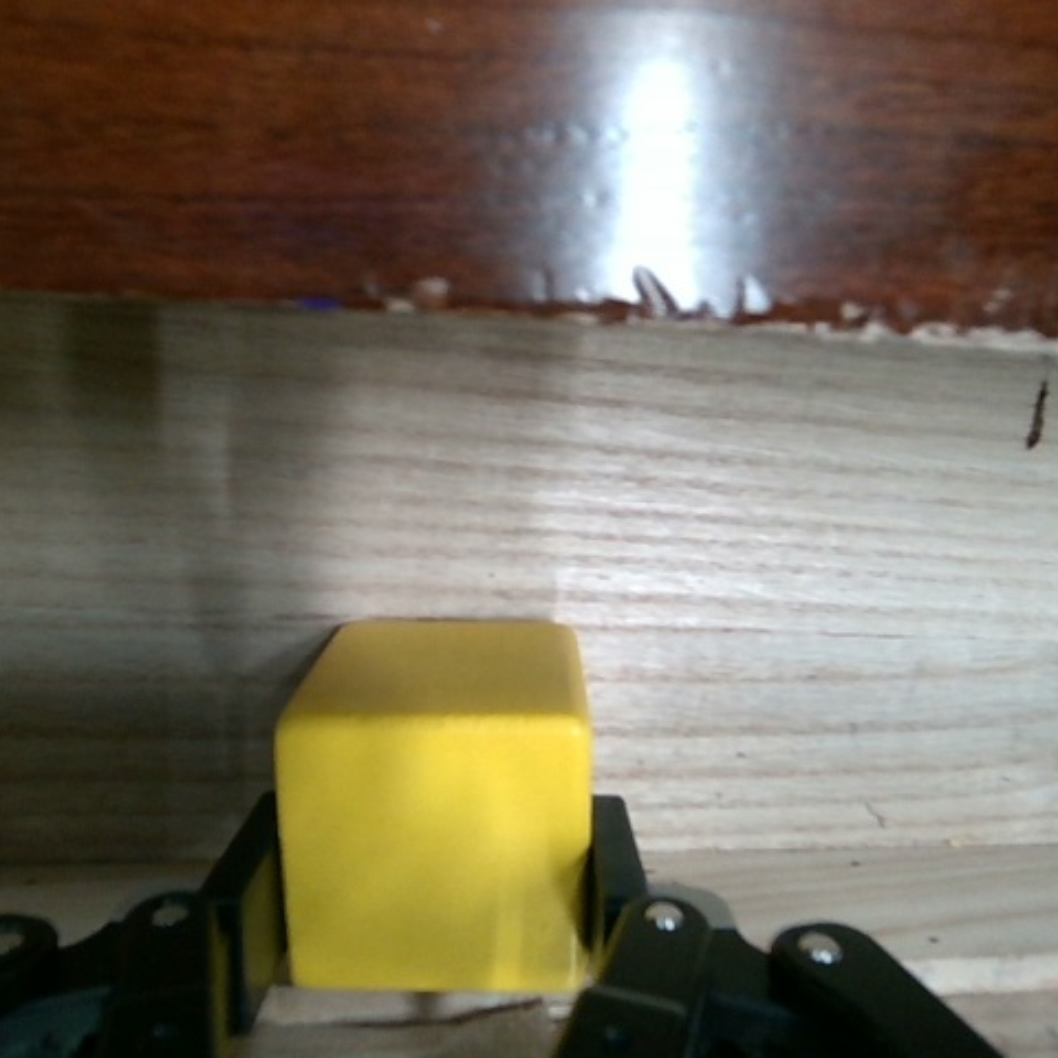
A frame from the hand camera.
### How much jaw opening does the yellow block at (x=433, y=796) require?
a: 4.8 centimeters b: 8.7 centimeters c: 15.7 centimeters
a: 4.8 centimeters

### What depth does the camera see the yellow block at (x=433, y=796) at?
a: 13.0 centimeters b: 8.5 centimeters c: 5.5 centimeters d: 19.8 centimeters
a: 13.0 centimeters

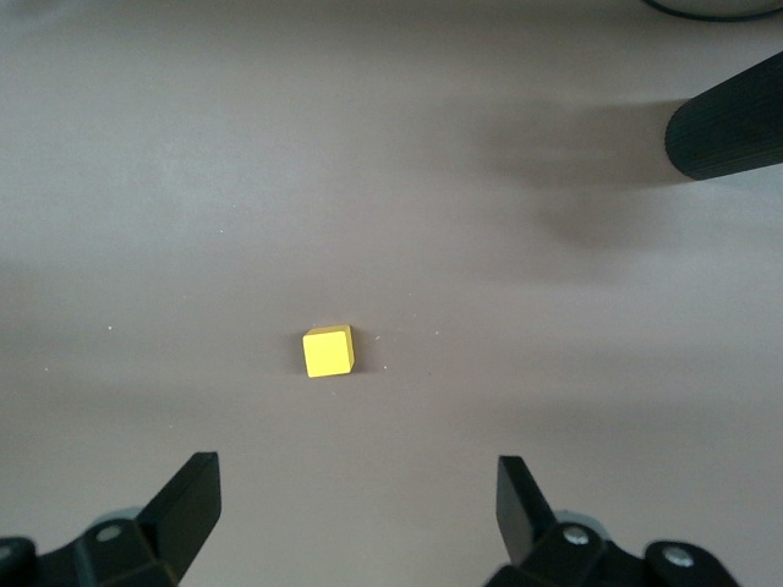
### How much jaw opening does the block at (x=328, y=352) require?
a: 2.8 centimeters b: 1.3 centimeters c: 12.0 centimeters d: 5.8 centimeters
d: 5.8 centimeters

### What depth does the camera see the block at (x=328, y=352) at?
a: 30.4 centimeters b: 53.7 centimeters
b: 53.7 centimeters

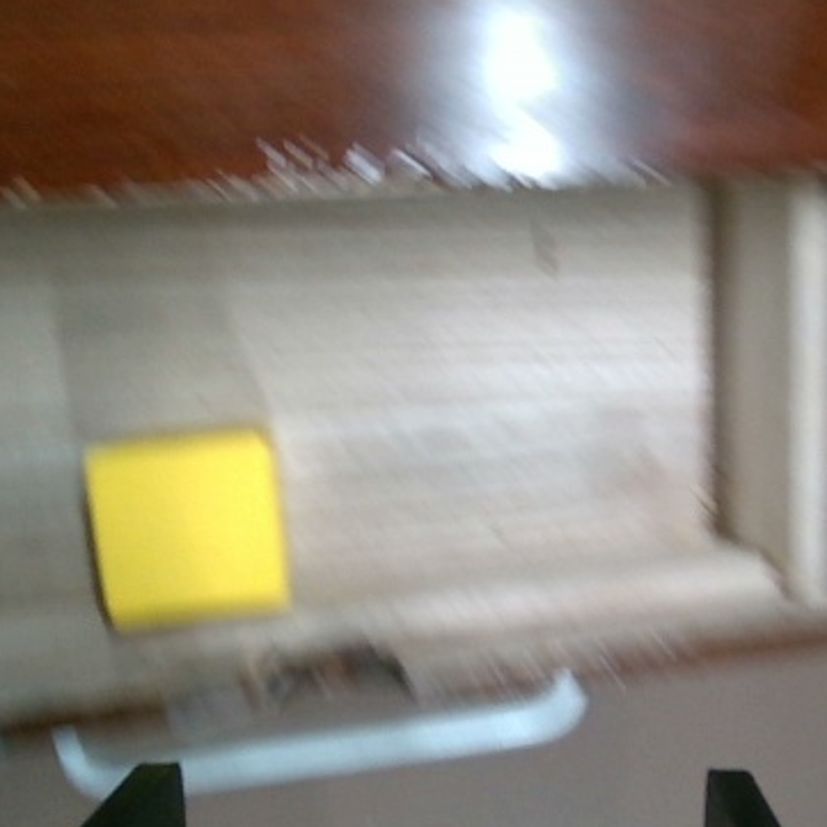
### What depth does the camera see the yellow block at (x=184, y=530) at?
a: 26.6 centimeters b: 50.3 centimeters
a: 26.6 centimeters

